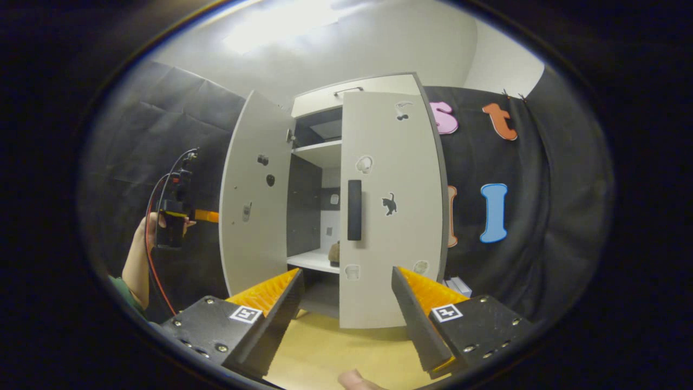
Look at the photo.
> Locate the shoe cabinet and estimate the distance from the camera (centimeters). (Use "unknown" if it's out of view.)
(346, 97), 43.4 centimetres
